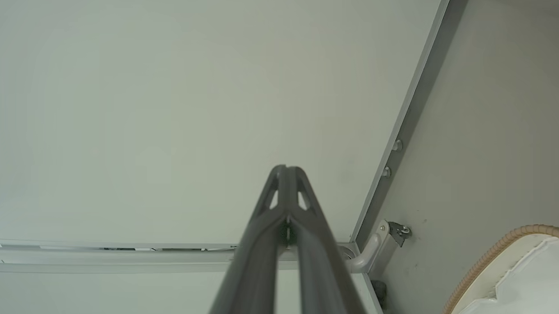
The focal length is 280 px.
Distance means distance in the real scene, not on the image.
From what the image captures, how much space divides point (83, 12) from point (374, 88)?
64.6 cm

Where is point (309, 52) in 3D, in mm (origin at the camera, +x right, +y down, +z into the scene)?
(68, -234, 612)

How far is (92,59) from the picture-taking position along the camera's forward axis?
564 millimetres

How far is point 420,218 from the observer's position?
73.7cm

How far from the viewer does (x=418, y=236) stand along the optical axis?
739mm

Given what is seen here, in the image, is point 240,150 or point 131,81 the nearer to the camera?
point 131,81

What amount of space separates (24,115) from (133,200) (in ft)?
1.069

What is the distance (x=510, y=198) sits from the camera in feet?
1.613

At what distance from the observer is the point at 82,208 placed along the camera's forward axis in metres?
0.770

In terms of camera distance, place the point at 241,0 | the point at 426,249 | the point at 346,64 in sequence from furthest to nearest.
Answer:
the point at 426,249, the point at 346,64, the point at 241,0

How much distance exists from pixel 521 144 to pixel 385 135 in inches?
12.39

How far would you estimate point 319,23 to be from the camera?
22.88 inches

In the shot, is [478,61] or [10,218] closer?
[478,61]

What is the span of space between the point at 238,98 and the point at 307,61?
0.181m

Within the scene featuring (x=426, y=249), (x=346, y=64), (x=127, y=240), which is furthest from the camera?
(x=127, y=240)

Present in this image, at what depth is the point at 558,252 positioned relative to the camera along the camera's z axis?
0.328m

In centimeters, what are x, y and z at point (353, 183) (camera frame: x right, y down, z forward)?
(22.6, 7.9, 84.4)

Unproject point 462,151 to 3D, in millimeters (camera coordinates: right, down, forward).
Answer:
(406, -13, 605)

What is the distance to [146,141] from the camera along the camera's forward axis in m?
0.683

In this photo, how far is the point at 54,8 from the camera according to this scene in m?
0.504

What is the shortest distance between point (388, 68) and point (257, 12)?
0.329 m

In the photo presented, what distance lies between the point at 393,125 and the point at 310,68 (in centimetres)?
28.7

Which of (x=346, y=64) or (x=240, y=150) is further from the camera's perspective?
(x=240, y=150)
